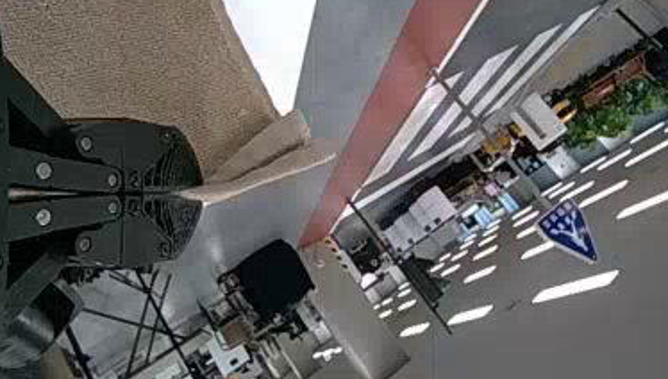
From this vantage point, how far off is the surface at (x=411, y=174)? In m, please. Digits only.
7.14
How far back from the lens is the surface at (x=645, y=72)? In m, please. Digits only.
10.08
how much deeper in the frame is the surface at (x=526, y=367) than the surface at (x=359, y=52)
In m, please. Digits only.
1.50
